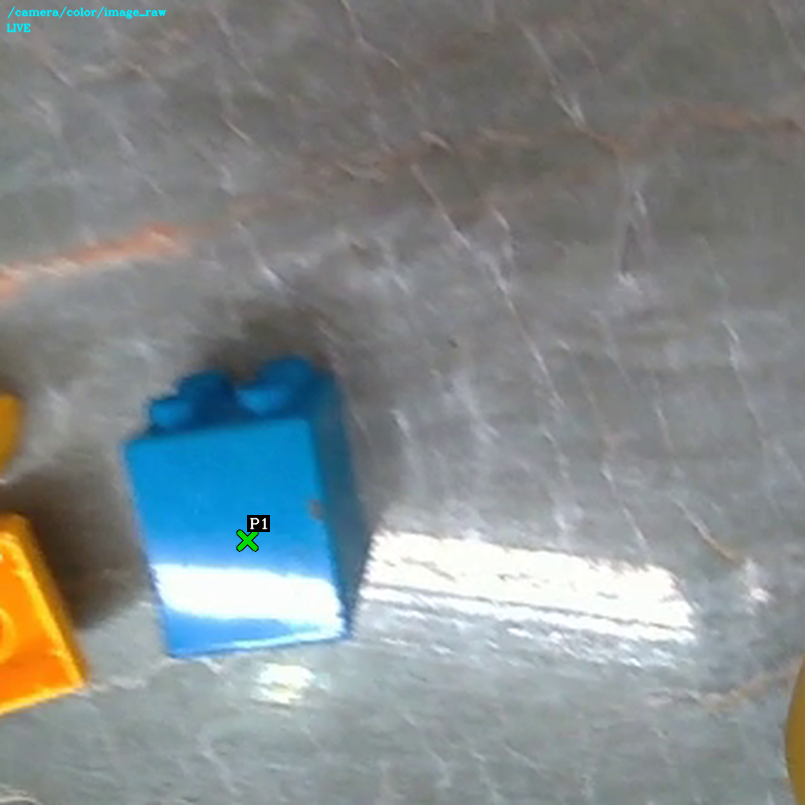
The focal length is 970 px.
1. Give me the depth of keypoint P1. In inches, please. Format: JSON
{"value_in": 6}
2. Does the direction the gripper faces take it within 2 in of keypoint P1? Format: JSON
{"value": true}
